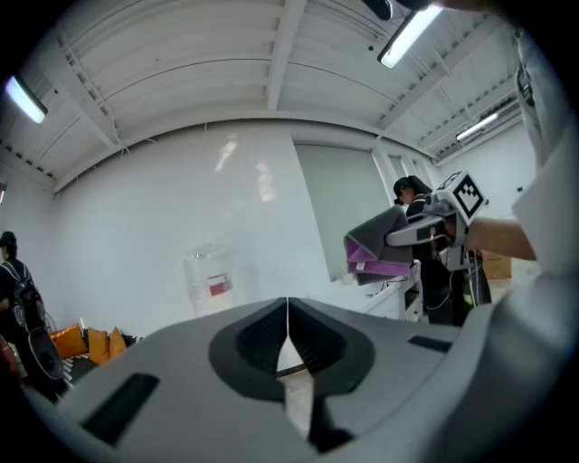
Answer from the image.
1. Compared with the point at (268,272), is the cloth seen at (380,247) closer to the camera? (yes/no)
Yes
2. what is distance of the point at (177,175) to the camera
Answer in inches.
40.7 inches
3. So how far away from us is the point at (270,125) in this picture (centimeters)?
139.4 centimeters
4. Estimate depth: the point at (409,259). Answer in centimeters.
20.1 centimeters
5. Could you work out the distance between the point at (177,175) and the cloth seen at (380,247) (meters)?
1.578 meters
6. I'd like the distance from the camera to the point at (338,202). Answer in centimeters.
161.4 centimeters
